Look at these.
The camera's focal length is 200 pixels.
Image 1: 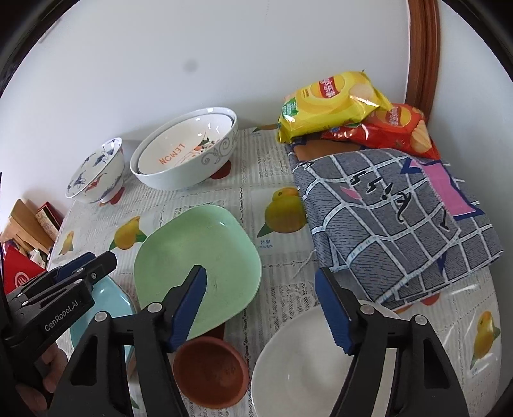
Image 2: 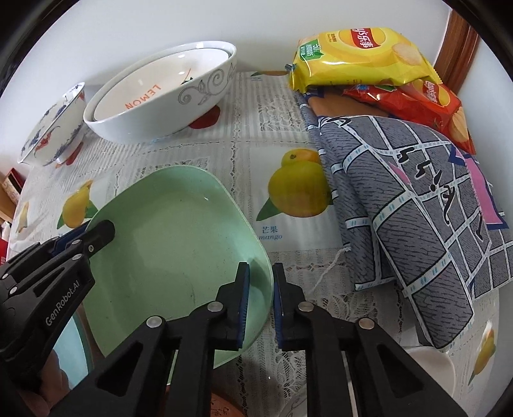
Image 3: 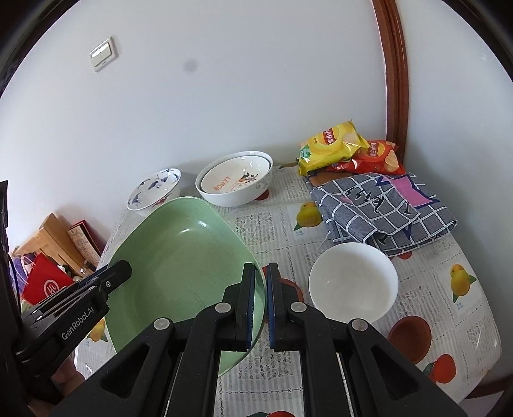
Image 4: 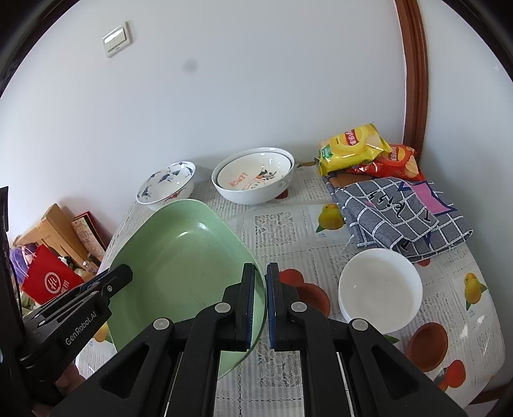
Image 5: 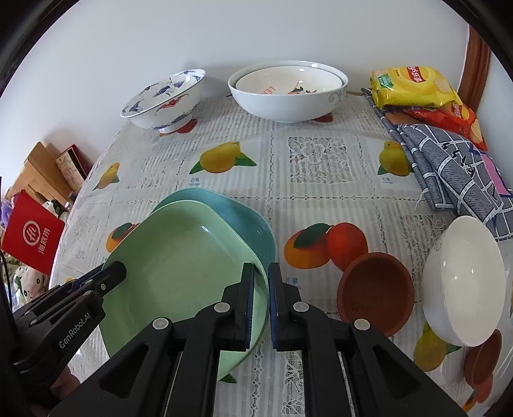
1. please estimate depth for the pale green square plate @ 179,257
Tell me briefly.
Maybe 6.4 in.
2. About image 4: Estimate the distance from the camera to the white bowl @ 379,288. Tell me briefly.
Depth: 9.6 in.
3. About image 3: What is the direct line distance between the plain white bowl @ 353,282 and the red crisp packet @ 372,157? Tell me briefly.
Somewhere around 12.0 in.
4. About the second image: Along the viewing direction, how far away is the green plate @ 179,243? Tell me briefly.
Looks like 5.5 in.
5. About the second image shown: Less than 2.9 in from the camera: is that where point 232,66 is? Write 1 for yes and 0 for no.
0
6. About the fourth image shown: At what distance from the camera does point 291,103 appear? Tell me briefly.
About 17.9 in from the camera.
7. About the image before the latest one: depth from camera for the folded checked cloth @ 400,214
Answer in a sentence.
The camera is 12.1 in from the folded checked cloth @ 400,214.
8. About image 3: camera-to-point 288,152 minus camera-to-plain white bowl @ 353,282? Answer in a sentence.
The gap is 12.0 in.
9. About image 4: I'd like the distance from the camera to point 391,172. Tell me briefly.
Around 15.1 in.
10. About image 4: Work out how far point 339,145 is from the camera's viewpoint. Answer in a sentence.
Point 339,145 sits about 16.8 in away.
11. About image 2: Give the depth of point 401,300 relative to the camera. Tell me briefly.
Close to 4.6 in.
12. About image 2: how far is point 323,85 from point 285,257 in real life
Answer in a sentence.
It comes to 7.8 in.
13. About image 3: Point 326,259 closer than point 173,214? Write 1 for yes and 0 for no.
0
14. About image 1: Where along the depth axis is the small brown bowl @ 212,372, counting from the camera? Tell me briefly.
Approximately 5.6 in.
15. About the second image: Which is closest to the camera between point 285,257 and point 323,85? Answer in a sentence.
Point 285,257 is in front.
